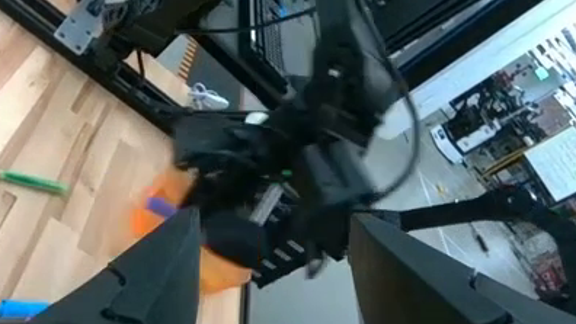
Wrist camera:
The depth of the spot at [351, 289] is two hundred seventy-four centimetres.
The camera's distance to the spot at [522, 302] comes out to seven centimetres.
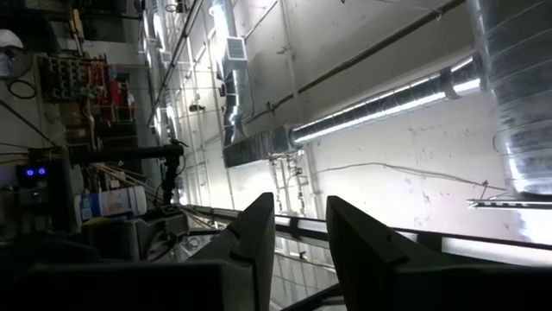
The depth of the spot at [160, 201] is one hundred five centimetres.
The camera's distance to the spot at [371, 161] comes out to two hundred forty-three centimetres.
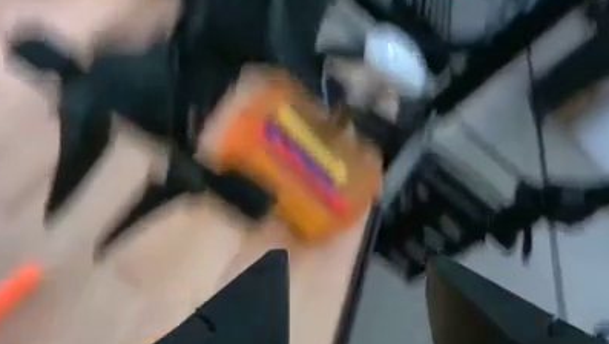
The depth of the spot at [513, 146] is three hundred thirty-one centimetres.
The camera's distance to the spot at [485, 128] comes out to three hundred twenty-two centimetres.
